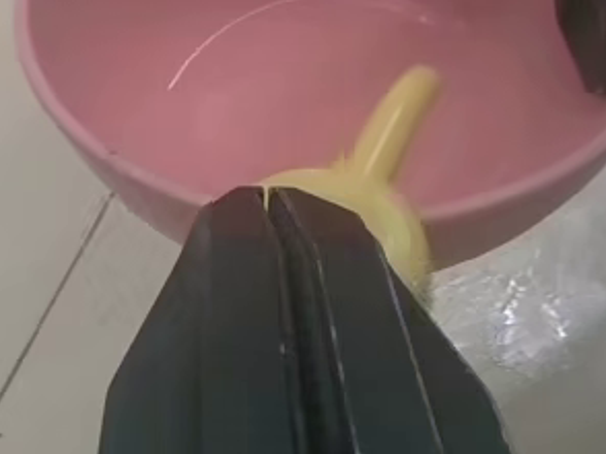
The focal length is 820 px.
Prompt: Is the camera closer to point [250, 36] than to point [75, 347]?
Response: Yes

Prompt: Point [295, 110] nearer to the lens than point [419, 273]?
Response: No

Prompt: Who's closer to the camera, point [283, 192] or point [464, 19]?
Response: Point [283, 192]

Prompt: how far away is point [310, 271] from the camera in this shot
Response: ~7.2 centimetres

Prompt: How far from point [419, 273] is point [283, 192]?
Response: ~2.7 centimetres

